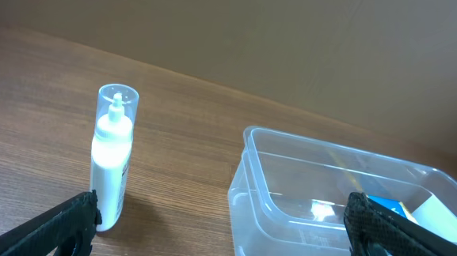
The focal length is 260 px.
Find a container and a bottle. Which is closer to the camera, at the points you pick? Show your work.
Container: at (300, 172), depth ~ 34.5 cm
Bottle: at (117, 99), depth ~ 19.8 cm
Comparison: 19.8 < 34.5
Closer to the camera: bottle
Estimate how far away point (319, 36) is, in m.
0.559
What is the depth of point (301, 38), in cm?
56.0
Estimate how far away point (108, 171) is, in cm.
19.6
